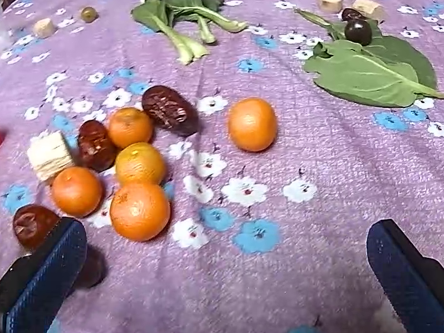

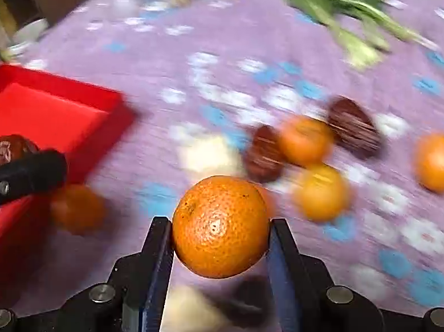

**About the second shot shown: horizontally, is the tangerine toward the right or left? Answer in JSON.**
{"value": "right"}

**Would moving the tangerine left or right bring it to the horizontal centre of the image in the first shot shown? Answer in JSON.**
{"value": "right"}

